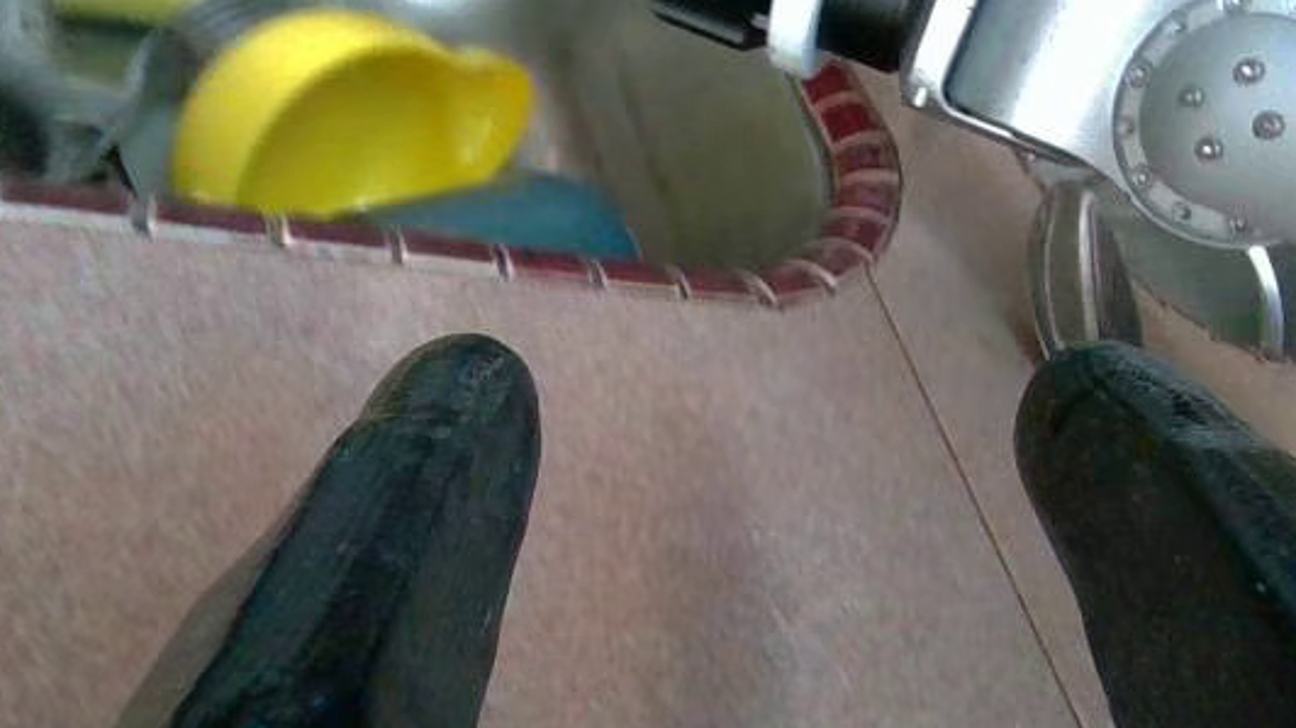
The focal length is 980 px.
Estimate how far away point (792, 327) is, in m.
0.206
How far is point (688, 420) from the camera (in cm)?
17.5
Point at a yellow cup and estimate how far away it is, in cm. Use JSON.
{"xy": [332, 113], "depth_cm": 29.3}
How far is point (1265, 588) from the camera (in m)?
0.064
